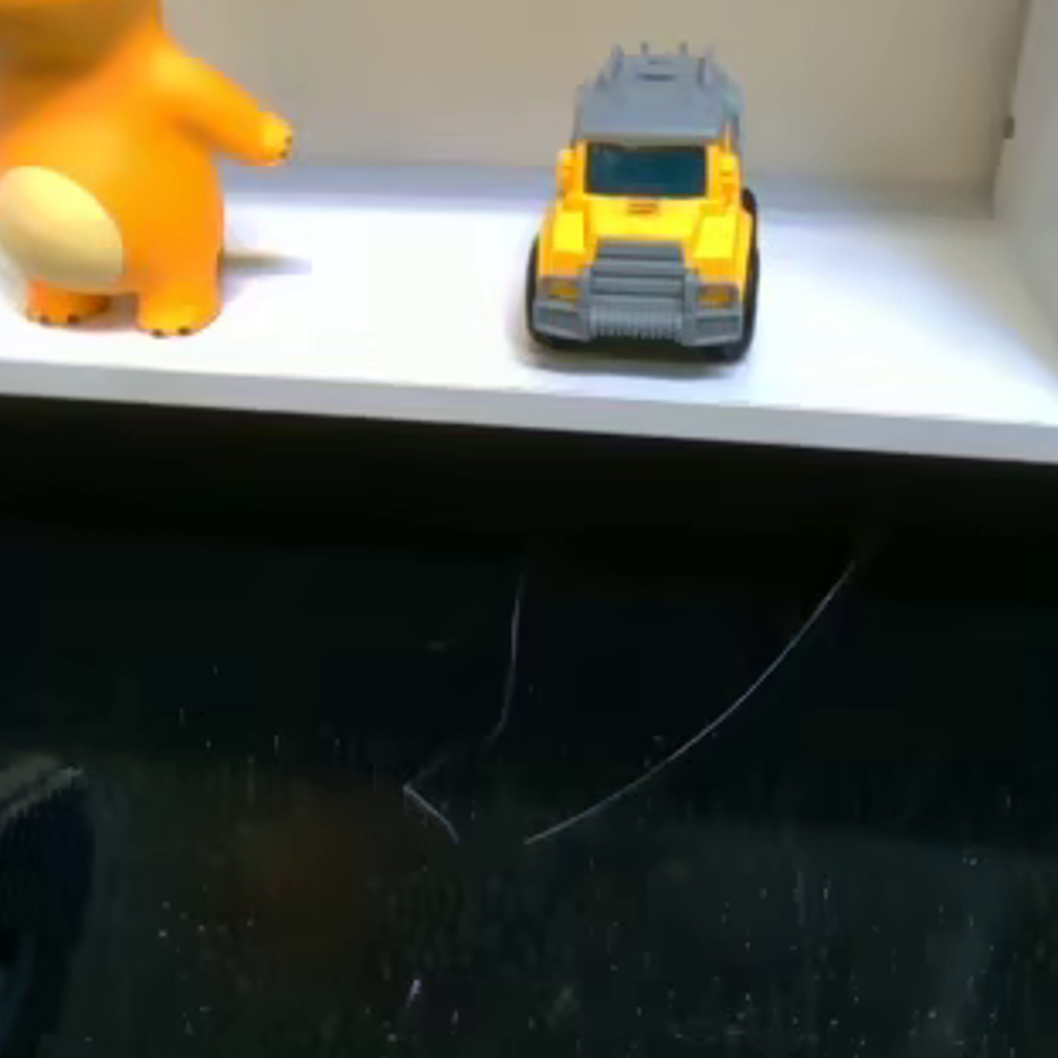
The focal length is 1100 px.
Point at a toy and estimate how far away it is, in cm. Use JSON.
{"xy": [639, 272], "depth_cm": 28.6}
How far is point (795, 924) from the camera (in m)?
0.263
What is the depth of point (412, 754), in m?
0.309
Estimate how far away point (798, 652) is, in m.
0.343
